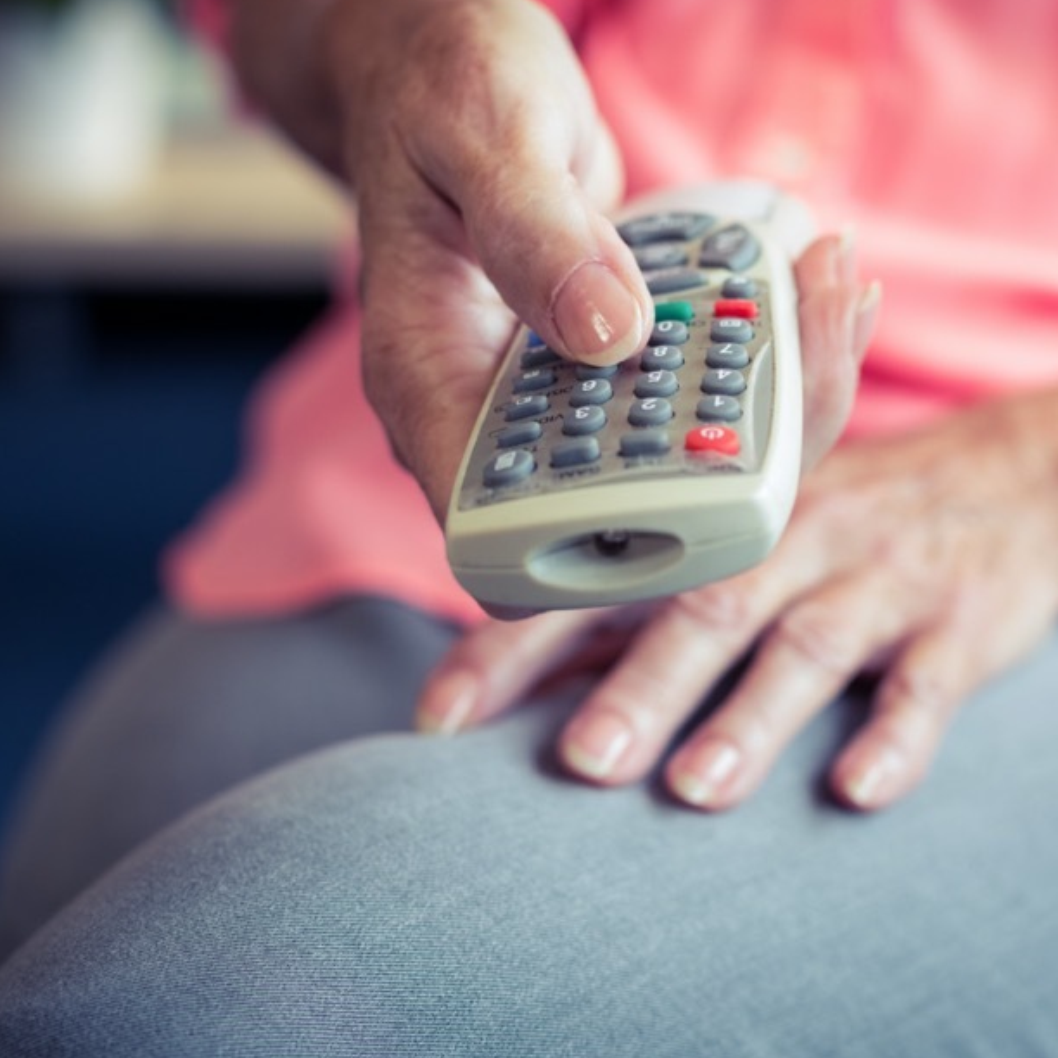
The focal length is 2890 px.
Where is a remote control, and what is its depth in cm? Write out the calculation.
Location: (645, 420)
Opposite edges: (512, 612), (799, 206)
Size in pixels = √((799 − 512)² + (612 − 206)²) = 497 px
Physical size ≈ 9.0 cm
Distance = focal length × physical size ÷ size in pixels = 2890 × 9.0 ÷ 497 = 52.3 cm
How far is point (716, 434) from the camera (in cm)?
51.8
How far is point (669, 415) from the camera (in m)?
0.527
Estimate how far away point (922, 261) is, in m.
0.736
